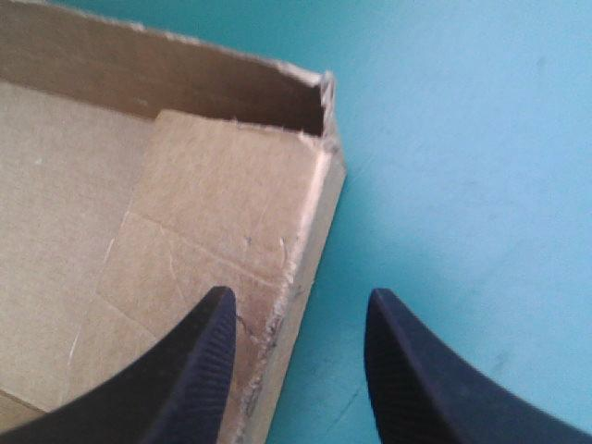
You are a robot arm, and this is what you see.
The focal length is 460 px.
Query: Please give distance of point (300, 48) from point (517, 185). (Unit: cm)
Result: Roughly 13.7 centimeters in a straight line.
Query: depth of point (198, 20)
(Unit: cm)
Result: The camera is 27.6 centimeters from point (198, 20).
Query: What's the z-distance of point (452, 94) from the camera in cm?
Result: That's 24.0 centimeters.
Query: Order point (517, 185) and point (104, 259) by distance to the camera: which is closest?
Result: That would be point (517, 185).
Query: How far from the camera would you say point (117, 107) is in cm?
Result: Somewhere near 26.7 centimeters.
Query: distance camera point (300, 48)
(Unit: cm)
Result: The camera is 26.0 centimeters from point (300, 48).
Query: What's the depth of point (507, 64) in this frame in cm?
Result: 23.6 centimeters, roughly.
Query: Please give distance of point (117, 107) from point (198, 20). (Unit: cm)
Result: Looks like 7.1 centimeters.
